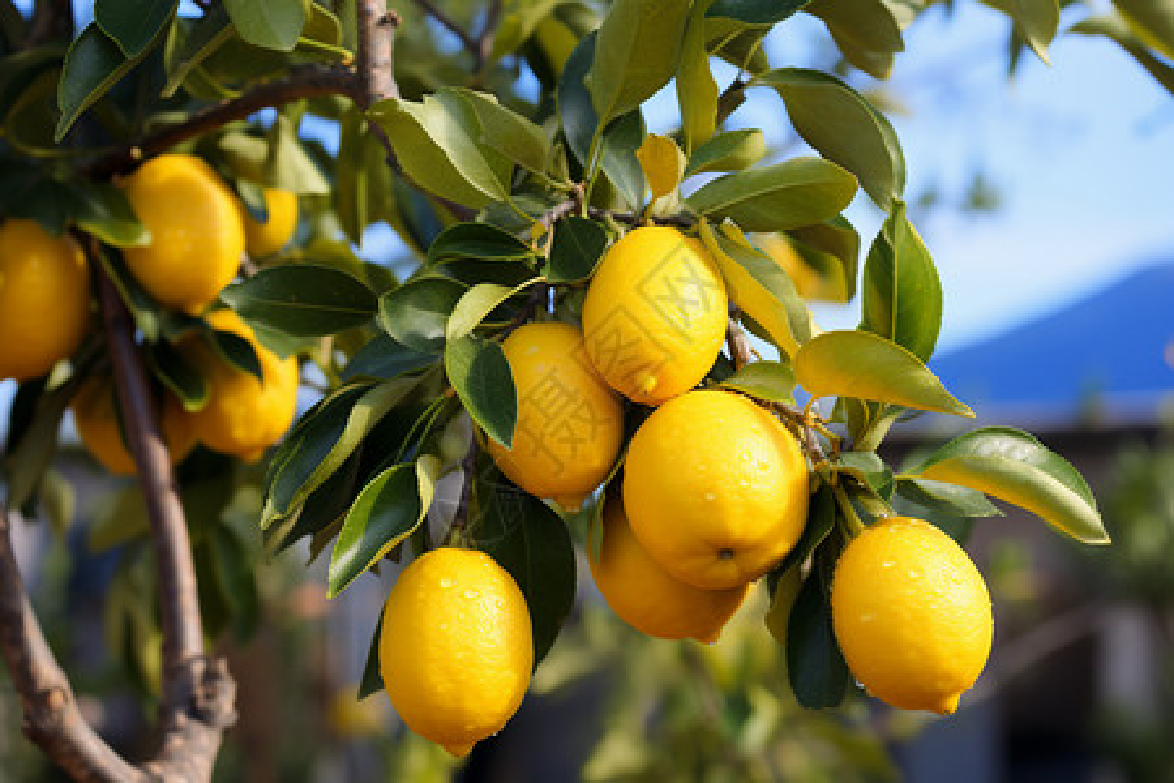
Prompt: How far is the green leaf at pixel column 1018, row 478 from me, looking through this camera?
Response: 71.2 centimeters

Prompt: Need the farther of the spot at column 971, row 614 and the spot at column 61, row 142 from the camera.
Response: The spot at column 61, row 142

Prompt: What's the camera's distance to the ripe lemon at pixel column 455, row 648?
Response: 70.1 centimeters

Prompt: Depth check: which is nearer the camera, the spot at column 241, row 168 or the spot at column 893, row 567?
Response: The spot at column 893, row 567

